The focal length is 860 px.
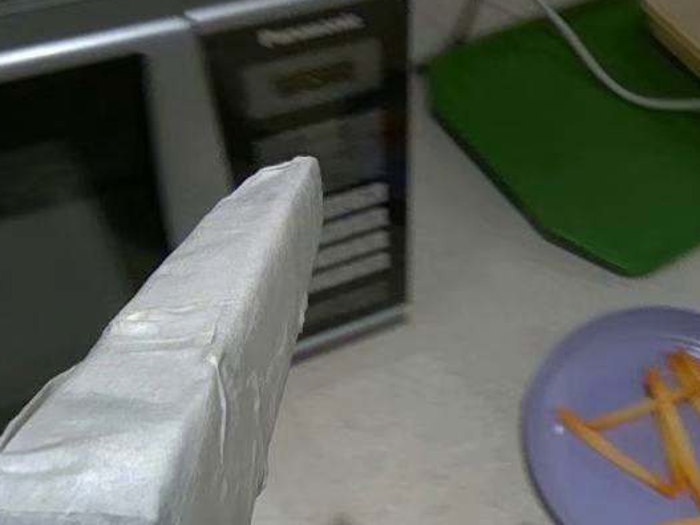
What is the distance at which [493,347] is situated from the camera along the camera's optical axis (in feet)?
1.895

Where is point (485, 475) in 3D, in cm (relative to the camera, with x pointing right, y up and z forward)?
(8.5, -13.2, 52.9)

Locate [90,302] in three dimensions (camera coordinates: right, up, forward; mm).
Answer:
(-124, -19, 457)

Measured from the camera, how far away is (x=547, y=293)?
0.598 meters

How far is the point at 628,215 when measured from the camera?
633mm

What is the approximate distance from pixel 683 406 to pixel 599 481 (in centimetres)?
7.9

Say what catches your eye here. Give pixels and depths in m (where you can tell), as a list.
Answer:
- white cable (655,100)
- plate (675,447): 0.508 m

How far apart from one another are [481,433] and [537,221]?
0.175 m

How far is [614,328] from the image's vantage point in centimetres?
55.2

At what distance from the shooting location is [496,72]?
0.723m

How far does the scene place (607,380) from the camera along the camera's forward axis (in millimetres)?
542

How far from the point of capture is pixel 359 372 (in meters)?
0.578

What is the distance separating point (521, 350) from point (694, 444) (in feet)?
0.425

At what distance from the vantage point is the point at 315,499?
533mm
